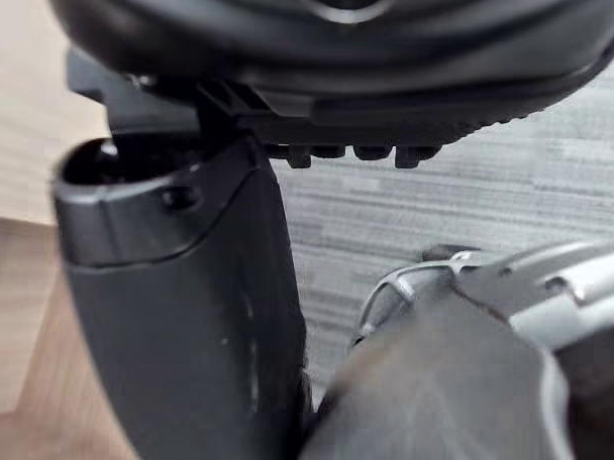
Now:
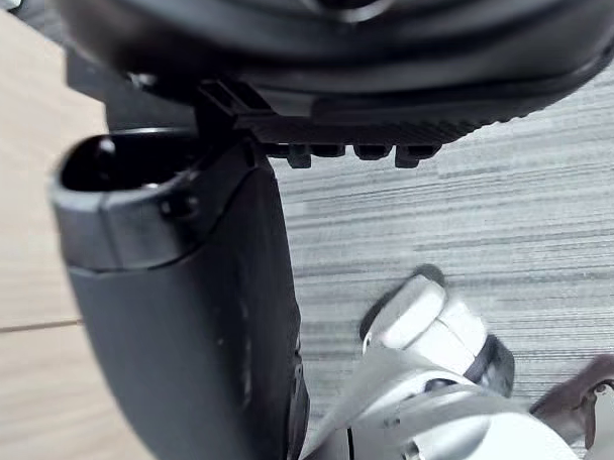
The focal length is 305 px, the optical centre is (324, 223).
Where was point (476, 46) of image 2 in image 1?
on the gripper
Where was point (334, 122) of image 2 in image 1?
on the gripper
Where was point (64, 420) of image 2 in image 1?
hidden
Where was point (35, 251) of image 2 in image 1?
hidden
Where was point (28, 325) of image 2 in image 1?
hidden
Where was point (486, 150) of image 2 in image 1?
[598, 171]
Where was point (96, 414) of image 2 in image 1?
hidden
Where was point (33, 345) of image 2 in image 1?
hidden
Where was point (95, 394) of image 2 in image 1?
hidden
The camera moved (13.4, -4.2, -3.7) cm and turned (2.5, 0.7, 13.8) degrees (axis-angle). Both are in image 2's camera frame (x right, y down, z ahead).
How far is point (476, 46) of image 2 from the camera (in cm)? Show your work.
Match in image 1: it moves with the camera, so can't triangulate
Estimated depth ≈ 4.6 cm
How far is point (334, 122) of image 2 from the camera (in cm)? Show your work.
Match in image 1: it moves with the camera, so can't triangulate
Estimated depth ≈ 6.5 cm
